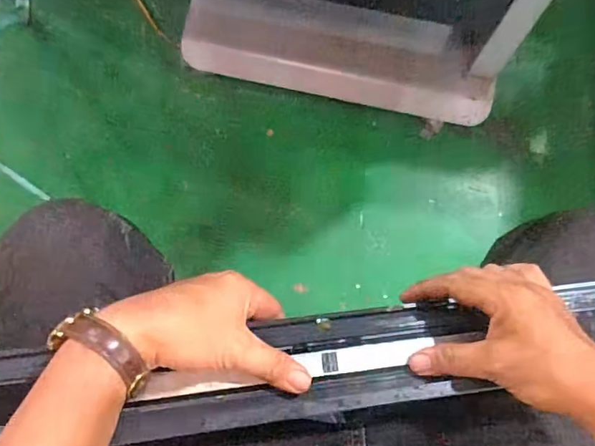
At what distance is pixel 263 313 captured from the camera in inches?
15.60

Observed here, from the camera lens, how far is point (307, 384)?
361 millimetres

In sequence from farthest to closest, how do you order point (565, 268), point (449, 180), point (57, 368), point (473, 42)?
point (449, 180), point (473, 42), point (565, 268), point (57, 368)

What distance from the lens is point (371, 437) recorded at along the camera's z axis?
0.401 meters

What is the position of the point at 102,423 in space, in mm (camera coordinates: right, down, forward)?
(-114, 117, 294)

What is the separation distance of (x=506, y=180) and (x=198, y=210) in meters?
0.720

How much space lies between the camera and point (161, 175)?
1163 mm

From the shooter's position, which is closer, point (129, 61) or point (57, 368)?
point (57, 368)

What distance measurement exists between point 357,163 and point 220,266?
421 millimetres

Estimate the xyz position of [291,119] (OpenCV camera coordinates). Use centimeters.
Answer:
(-1.2, -24.5, 122.3)

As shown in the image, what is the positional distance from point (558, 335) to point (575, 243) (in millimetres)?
180

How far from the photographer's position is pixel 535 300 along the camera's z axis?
35.0 centimetres

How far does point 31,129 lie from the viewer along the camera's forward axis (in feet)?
3.713

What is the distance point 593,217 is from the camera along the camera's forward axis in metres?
0.479

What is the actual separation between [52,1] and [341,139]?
0.751 m

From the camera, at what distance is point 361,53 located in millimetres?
1165

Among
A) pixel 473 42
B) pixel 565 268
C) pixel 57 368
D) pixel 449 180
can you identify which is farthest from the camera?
pixel 449 180

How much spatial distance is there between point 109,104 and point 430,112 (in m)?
0.735

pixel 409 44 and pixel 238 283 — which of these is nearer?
pixel 238 283

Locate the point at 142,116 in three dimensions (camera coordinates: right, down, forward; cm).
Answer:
(-35.2, -24.2, 119.1)

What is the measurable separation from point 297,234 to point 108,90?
1.788 feet

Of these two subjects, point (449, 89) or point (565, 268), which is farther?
point (449, 89)

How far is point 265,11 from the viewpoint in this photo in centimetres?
112.4
